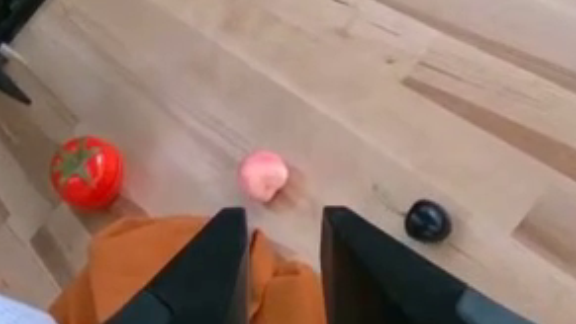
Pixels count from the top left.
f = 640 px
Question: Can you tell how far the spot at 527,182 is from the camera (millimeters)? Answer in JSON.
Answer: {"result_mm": 366}

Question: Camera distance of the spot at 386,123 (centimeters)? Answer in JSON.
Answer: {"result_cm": 41.7}

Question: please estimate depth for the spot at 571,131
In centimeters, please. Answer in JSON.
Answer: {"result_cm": 36.7}

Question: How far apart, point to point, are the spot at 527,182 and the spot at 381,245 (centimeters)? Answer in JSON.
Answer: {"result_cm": 30.0}

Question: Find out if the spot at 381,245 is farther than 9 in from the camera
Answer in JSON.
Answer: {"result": false}

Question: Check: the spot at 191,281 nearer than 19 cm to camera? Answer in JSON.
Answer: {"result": true}

